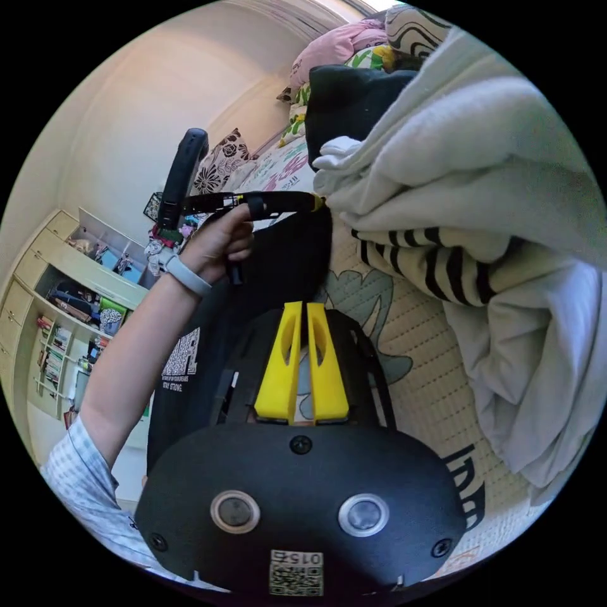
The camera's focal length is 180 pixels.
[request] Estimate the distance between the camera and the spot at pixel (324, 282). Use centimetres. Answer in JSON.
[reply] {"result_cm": 24.5}
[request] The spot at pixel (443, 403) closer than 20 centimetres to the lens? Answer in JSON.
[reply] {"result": true}
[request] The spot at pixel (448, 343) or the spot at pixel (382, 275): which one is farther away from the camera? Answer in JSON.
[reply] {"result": "spot at pixel (382, 275)"}
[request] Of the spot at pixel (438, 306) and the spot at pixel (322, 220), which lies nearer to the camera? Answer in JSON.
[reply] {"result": "spot at pixel (438, 306)"}
